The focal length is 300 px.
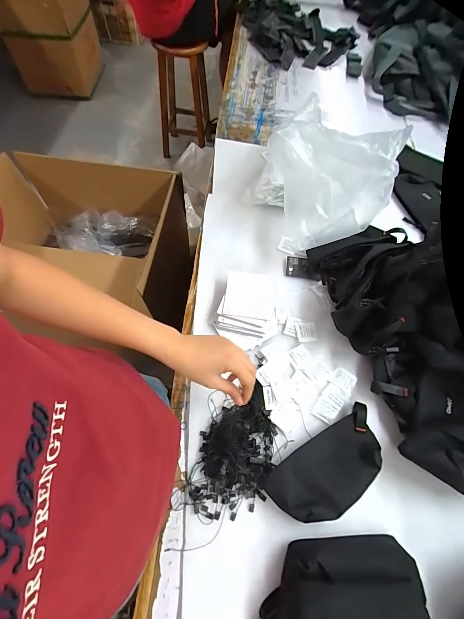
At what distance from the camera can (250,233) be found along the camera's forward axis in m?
0.733

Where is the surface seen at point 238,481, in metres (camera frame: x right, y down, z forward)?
(0.009, 0.260, 0.459)

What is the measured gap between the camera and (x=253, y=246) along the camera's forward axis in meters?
0.717

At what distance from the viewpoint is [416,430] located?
469mm

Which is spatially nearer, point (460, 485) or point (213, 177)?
point (460, 485)

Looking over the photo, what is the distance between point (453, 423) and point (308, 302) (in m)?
0.315

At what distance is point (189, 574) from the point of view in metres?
0.408

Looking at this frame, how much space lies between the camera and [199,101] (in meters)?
2.082

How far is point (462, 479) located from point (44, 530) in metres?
0.485

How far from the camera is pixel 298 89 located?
3.793 ft

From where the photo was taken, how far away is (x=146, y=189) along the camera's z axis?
1.147m

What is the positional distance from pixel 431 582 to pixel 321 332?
15.57 inches

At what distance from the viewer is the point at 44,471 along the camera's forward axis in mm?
199

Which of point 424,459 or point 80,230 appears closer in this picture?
point 424,459

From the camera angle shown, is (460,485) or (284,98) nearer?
(460,485)

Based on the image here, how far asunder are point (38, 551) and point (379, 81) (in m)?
1.555

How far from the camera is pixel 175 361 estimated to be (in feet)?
1.275

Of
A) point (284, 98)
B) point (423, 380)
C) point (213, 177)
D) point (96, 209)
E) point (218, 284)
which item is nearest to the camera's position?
point (423, 380)

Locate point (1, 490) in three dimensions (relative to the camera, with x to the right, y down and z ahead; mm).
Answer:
(-120, 95, 158)

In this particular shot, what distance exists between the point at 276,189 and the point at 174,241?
0.726 metres

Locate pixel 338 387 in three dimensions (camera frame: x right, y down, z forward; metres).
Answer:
(0.192, 0.141, 0.546)

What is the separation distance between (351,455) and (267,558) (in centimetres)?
18.9

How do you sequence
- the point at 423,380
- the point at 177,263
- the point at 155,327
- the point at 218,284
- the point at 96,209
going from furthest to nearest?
the point at 177,263 → the point at 96,209 → the point at 218,284 → the point at 423,380 → the point at 155,327
